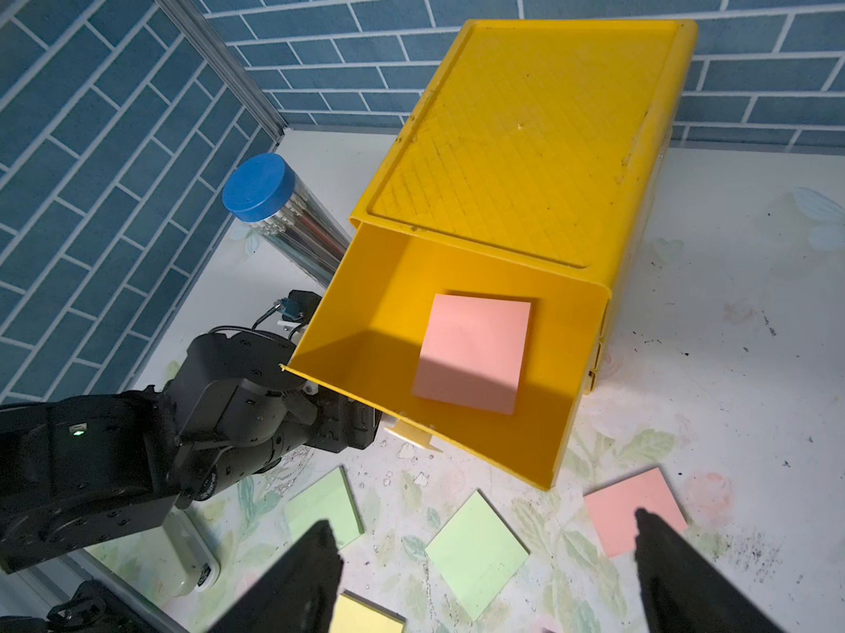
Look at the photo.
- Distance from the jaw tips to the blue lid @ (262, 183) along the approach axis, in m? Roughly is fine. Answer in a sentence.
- The approach-axis offset between the TCP and the blue lid @ (262, 183) is 0.29 m.
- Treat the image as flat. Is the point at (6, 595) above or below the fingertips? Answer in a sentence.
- In the image, the point at (6, 595) is below the fingertips.
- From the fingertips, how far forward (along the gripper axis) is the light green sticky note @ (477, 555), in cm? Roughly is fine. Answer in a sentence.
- The light green sticky note @ (477, 555) lies ahead of the gripper tips, along the gripper axis, by 16 cm.
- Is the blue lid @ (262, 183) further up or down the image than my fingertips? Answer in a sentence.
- In the image, the blue lid @ (262, 183) appears further up.
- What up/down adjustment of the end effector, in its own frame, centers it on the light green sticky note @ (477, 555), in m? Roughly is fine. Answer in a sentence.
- The TCP, moving up or down in the gripper's frame to center on the light green sticky note @ (477, 555), needs to go 0.26 m down.
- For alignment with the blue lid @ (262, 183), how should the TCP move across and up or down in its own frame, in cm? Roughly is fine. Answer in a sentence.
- Aligning the claw with the blue lid @ (262, 183) in the end effector's frame takes 21 cm left and 5 cm up.
